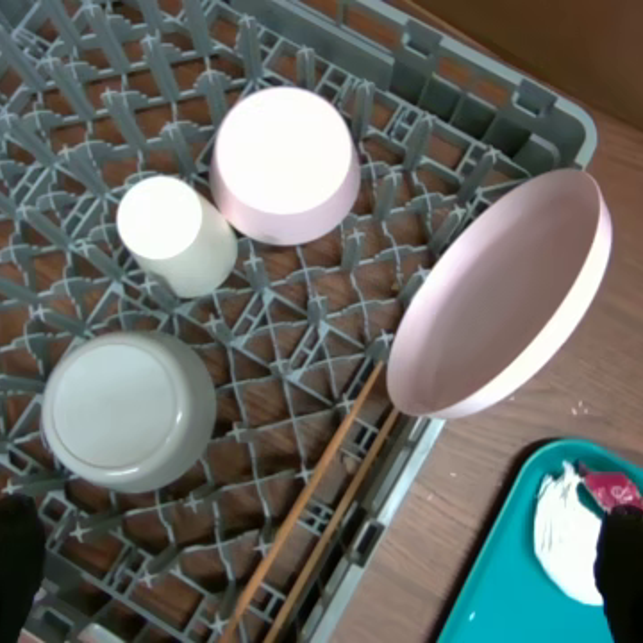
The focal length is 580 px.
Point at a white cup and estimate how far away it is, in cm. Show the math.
Location: (129, 393)
Edge pixels: (41, 412), (215, 412)
Span in the image = 215 - 41 = 174 px
Real span ≈ 11.2 cm
Depth = focal length * real span / span in the image = 580 * 11.2 / 174 = 37.3 cm
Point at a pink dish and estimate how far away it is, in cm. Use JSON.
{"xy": [506, 295], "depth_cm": 38.7}
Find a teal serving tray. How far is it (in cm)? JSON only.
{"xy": [513, 608], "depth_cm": 45.0}
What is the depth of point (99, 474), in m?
0.370
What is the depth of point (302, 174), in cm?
41.3
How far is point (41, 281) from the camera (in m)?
0.483
